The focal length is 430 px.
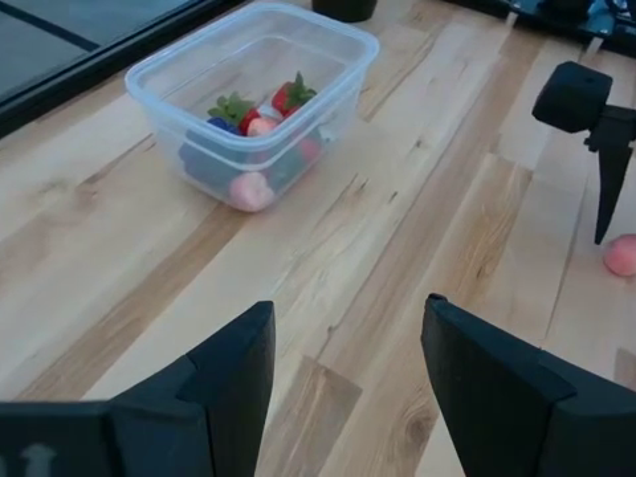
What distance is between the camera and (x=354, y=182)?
0.358 m

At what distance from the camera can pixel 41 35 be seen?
6.874 feet

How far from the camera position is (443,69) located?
1.598 ft

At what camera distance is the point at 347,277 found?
0.975 ft

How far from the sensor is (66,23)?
2.193m

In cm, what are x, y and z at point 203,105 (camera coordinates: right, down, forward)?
(-9.7, -11.2, 36.0)

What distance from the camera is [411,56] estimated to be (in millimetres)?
498

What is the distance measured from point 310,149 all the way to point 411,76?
0.699ft

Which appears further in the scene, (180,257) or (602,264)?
(602,264)

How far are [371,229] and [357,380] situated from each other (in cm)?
11.9

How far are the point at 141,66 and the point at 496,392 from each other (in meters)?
0.298

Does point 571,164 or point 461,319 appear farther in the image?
point 571,164

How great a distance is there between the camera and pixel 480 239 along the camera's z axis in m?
0.331

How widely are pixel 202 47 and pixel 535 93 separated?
35.8 cm

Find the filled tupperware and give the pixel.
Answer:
[256,98]

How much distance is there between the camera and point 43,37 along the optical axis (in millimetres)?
2078

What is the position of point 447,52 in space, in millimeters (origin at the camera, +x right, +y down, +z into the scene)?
(152, -220, 512)

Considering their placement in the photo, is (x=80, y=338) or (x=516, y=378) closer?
(x=516, y=378)
